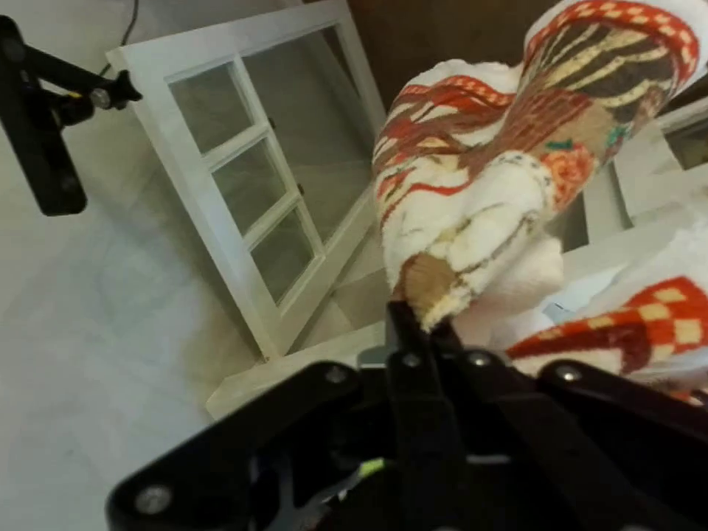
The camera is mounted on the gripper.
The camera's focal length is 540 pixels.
Using depth, how far is the spot at 450,355 from the spot at 280,30 in m? Roughly is fine.

The distance is about 1.02 m.

In this picture, how far from the camera is the spot at 388,44 in m? Roughly is fine.

It's about 1.46 m away.

From the camera, how far is the spot at 289,479 in m? Roughly is fine.

Close to 0.11 m.

Q: distance between the spot at 289,479 and the spot at 252,167 in m? Roughly is fine.

I get 0.86 m.

